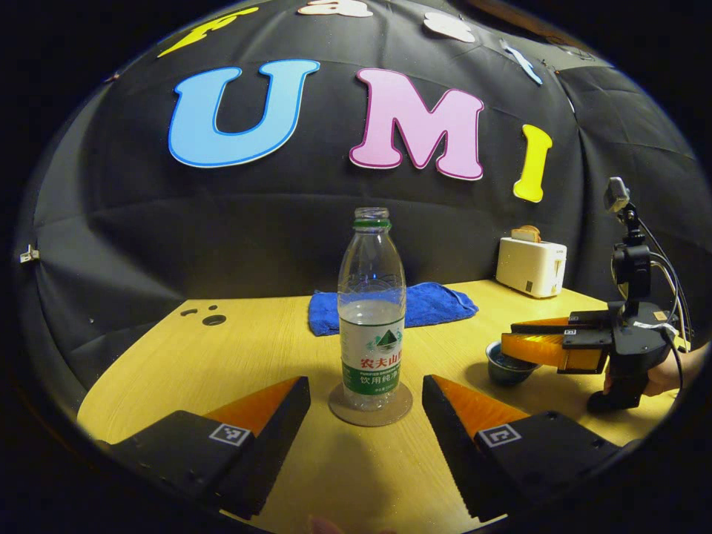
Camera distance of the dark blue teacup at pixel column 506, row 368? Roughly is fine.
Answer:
0.21 m
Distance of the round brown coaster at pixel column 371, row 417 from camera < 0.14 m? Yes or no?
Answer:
no
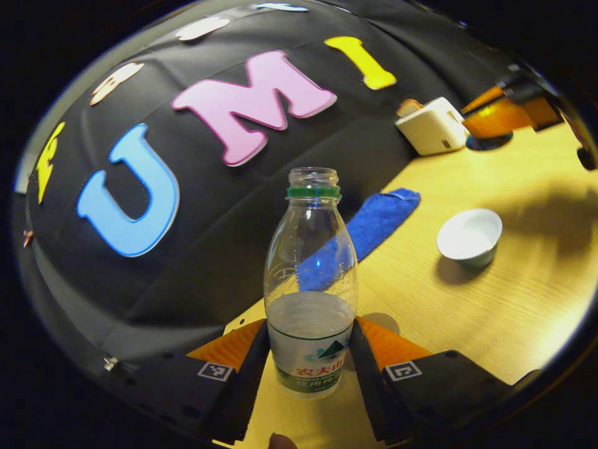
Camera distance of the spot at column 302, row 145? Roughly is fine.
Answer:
0.48 m
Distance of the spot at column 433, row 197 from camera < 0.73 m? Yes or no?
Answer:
yes
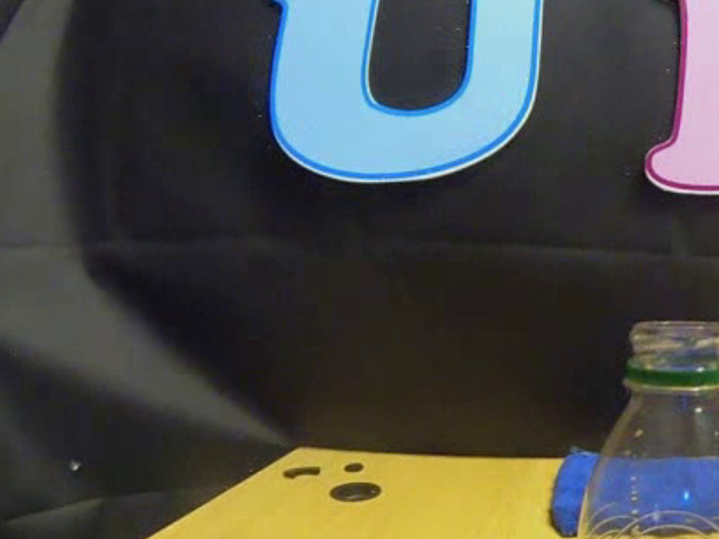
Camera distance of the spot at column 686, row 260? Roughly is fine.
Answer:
0.50 m
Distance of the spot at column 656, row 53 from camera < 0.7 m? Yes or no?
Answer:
yes
